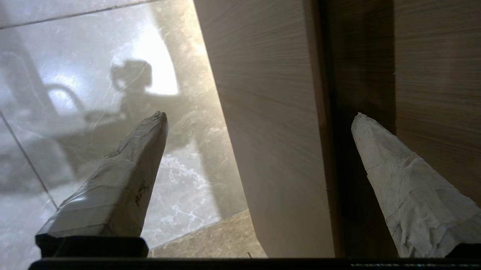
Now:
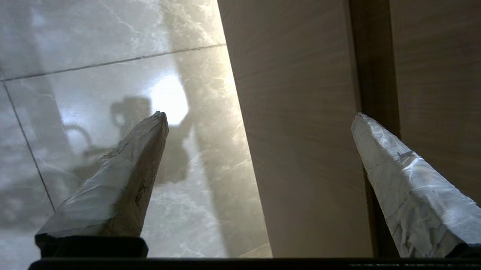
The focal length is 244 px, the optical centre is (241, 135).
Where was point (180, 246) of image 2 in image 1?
[171, 208]
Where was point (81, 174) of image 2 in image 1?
[61, 139]
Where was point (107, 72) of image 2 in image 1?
[76, 26]
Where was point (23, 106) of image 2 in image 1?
out of view
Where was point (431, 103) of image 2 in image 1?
[440, 27]
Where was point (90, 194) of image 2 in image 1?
on the gripper
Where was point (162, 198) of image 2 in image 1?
hidden
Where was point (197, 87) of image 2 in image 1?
[179, 42]
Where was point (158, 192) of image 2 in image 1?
hidden
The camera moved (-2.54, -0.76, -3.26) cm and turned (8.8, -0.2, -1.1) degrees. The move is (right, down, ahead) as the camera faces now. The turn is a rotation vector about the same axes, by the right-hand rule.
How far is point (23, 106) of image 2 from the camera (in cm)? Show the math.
In image 1: out of view, so can't triangulate
Depth ≈ 50.6 cm
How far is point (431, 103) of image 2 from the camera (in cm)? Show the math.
In image 1: (440, 27)
Lens distortion: small
Corrected for the turn = (440, 27) rotated by (-8.8, 0.2, 1.1) degrees = (433, 73)
Parallax in y = 73 - 103 = -30 px
Pixels from centre = 73 - 135 = -62 px
Depth = (focal length * move down - pixels from centre * move ahead) / parallax = (244 * (-0.76) - (-62) * (-3.26)) / (-30) = (-185.44 - 202.12) / (-30) = -387.56 / (-30) = 12.9 cm
